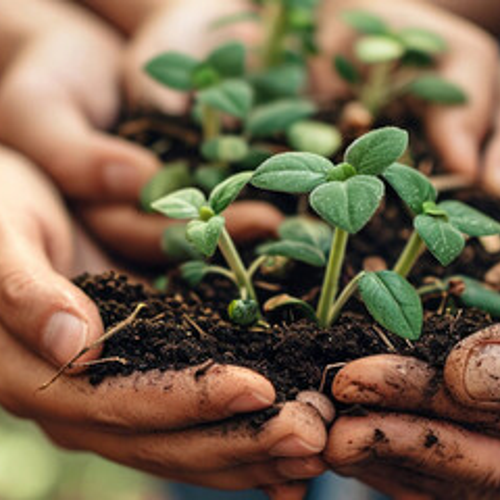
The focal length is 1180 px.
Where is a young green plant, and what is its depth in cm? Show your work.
Pixel: (348, 217)
Endpoints: (317, 155), (396, 334)
Apparent size = sqrt((396 - 317)^2 + (334 - 155)^2) = 196 px
True size ≈ 5.2 cm
Depth = focal length * true size / apparent size = 1180 * 5.2 / 196 = 31.3 cm
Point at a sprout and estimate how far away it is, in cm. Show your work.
Pixel: (394, 63)
Endpoints: (342, 17), (465, 98)
Apparent size = sqrt((465 - 342)^2 + (98 - 17)^2) = 147 px
True size ≈ 5.6 cm
Depth = focal length * true size / apparent size = 1180 * 5.6 / 147 = 45.0 cm
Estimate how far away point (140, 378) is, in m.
0.319
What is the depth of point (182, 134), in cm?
43.8
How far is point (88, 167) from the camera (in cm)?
42.1
